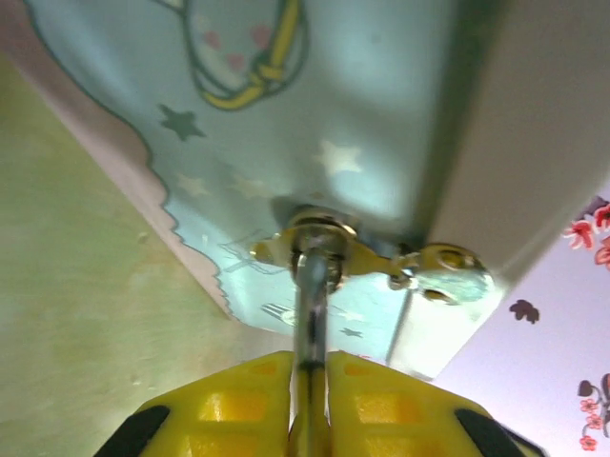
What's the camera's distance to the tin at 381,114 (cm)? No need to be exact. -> Maybe 6 centimetres.
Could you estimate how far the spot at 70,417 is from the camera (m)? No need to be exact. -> Depth: 0.07 metres.
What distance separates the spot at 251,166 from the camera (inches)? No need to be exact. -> Maybe 3 inches.
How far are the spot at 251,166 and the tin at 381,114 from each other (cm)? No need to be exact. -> Straight line: 3 centimetres.
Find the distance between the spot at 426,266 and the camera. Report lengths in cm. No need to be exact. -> Estimated at 8 centimetres.
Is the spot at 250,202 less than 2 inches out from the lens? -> No
